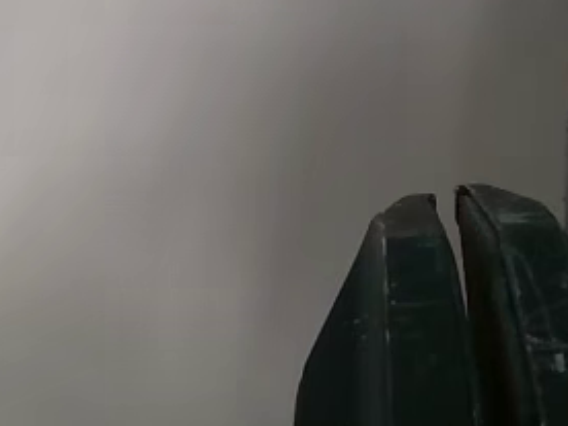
How far off is point (542, 289) from whoever took this picture?
Answer:
Approx. 0.071 m
What's the distance from my viewpoint to point (159, 186)?
Answer:
Approx. 0.187 m
Tell me how far into the scene point (307, 416) sits, measured from the camera.
Answer:
Approx. 0.067 m
Could you estimate how far point (157, 97) is from the camera?
Answer:
Approx. 0.191 m
